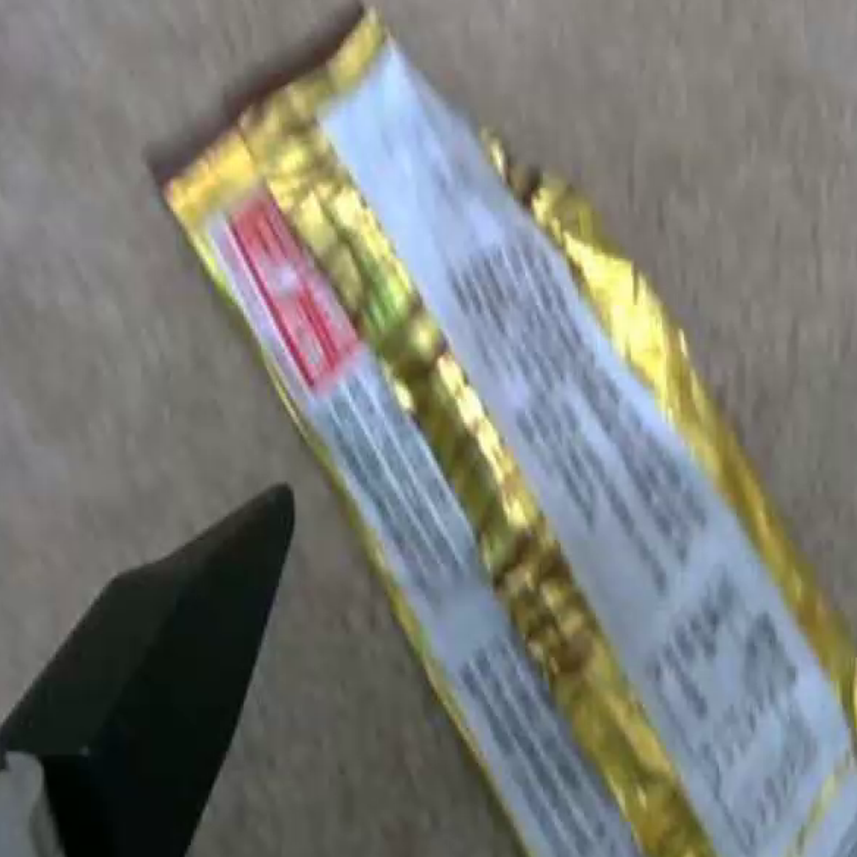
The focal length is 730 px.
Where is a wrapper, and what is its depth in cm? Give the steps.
Location: (542, 527)
Edge pixels: (392, 603), (724, 418)
Size in the image = √((724 - 392)² + (603 - 418)²) = 380 px
Physical size ≈ 7.5 cm
Depth = focal length × physical size / size in the image = 730 × 7.5 / 380 = 14.4 cm
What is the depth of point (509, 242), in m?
0.155
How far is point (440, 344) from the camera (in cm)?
14.7
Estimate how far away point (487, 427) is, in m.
0.145
